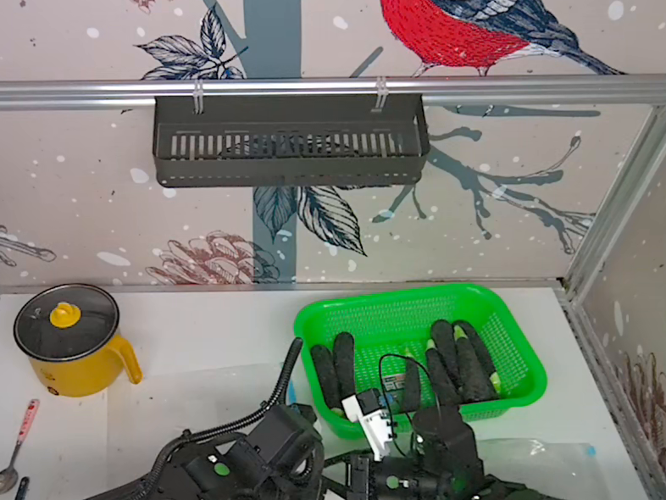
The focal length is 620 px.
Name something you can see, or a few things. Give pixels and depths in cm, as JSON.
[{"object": "eggplant in basket", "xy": [480, 380], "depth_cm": 101.4}, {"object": "black hanging wire shelf", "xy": [245, 142], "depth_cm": 108.3}]
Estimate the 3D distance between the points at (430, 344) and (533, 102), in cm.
42.7
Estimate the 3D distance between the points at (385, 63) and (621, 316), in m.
0.625
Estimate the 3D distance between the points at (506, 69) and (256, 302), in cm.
59.6
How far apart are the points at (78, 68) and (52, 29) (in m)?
0.063
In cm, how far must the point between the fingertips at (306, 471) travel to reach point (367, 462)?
11.3
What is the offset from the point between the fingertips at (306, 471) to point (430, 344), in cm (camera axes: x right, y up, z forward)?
24.7, 17.1, 26.2
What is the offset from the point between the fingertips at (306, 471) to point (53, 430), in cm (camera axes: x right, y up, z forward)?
-40.2, 2.8, 18.3
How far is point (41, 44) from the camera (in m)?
0.916
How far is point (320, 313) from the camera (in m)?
1.072
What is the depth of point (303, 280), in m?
1.275
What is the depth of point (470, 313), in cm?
110.2
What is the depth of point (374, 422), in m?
0.802
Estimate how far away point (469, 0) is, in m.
0.880
